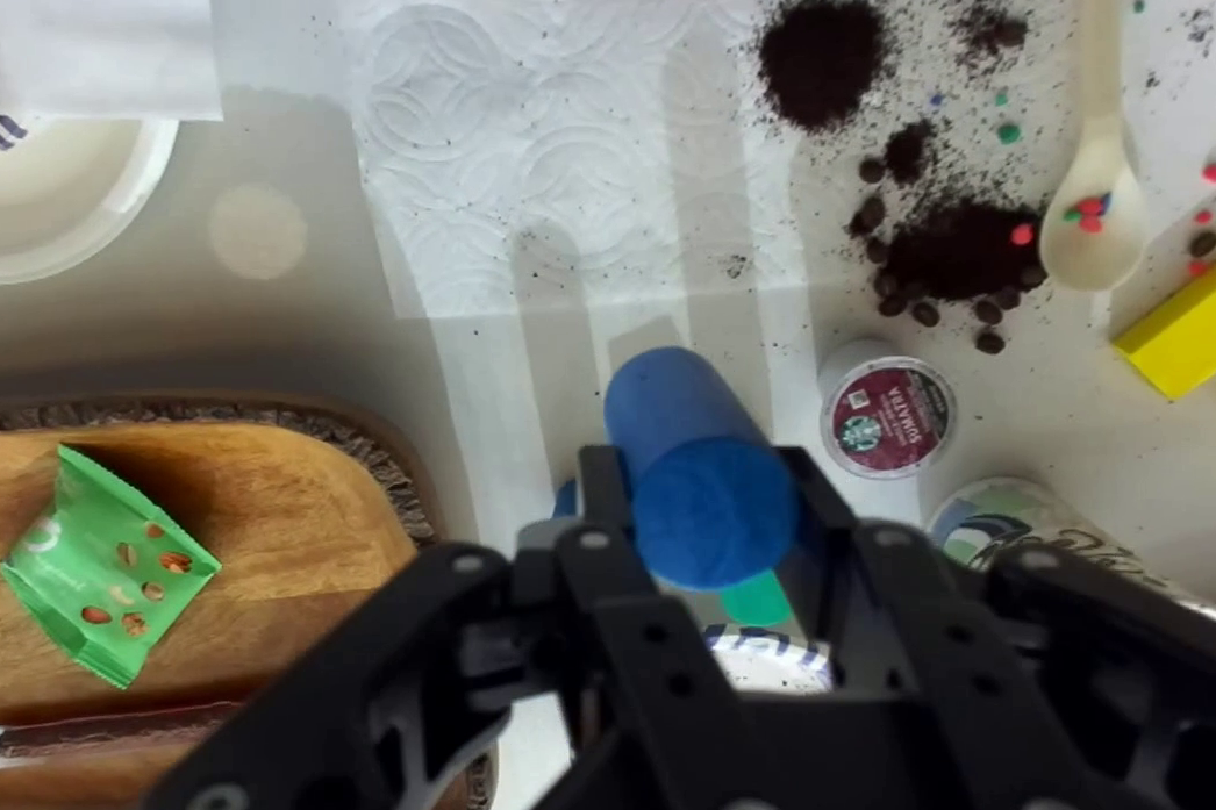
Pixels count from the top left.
Between the pod at (889, 417) and the green packet at (116, 570), the tinier object in reality is the pod.
To bring the yellow block at (1197, 320) to the horizontal middle of the image, push it to the left.
toward the blue block at (703, 488), the camera-relative depth direction for the white paper towel at (541, 152): closer
the blue block at (703, 488) is the destination; in depth from the camera, the yellow block at (1197, 320) goes closer
